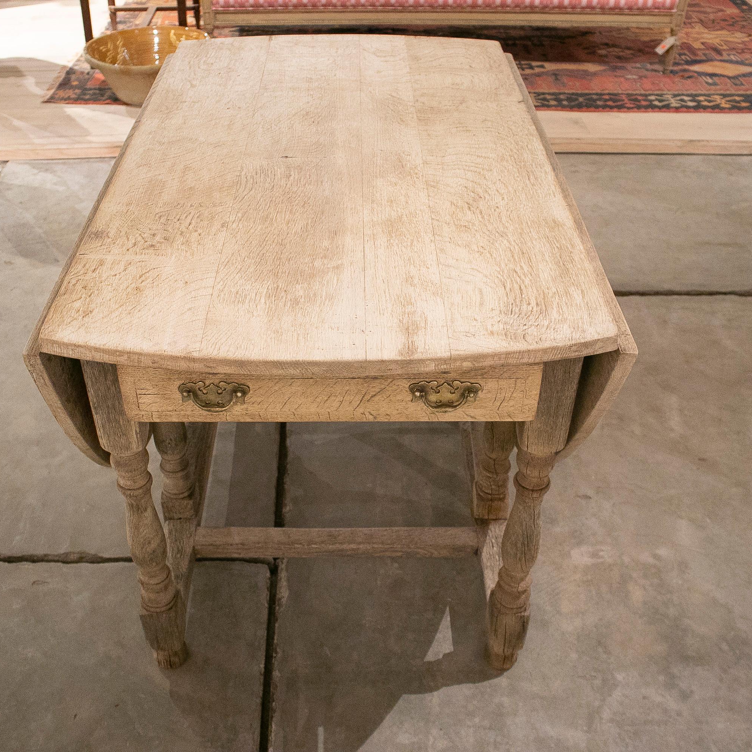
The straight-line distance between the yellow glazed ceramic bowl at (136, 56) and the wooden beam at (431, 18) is 0.9 m.
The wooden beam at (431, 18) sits 3.5 m from the camera.
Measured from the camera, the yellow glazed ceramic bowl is 3.5 m away.
